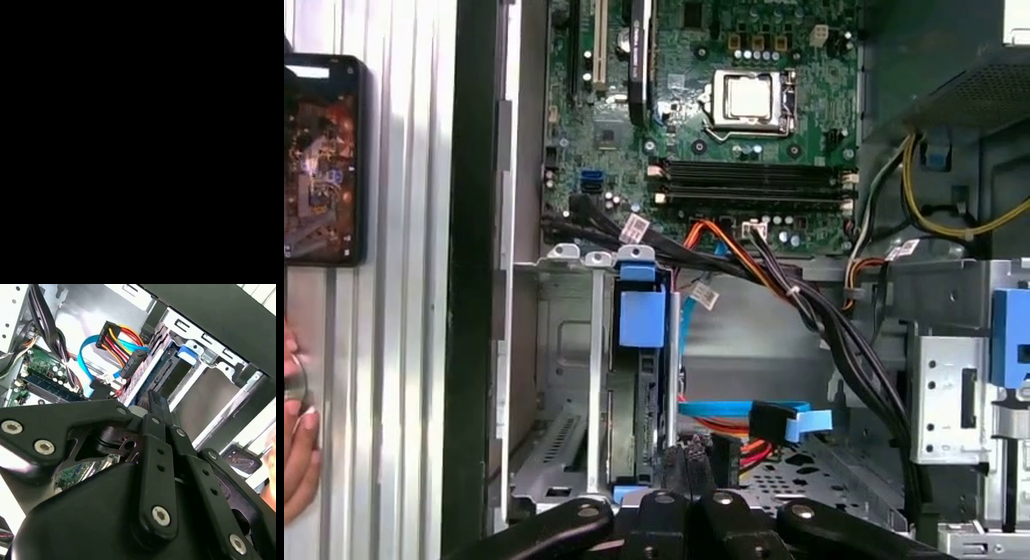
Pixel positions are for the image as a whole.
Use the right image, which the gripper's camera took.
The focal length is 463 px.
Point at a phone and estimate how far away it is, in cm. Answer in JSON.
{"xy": [325, 158], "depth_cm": 35.8}
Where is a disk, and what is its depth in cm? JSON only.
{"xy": [640, 319], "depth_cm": 21.8}
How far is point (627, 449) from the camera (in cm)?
22.2
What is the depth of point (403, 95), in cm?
37.3
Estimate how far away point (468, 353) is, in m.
0.199
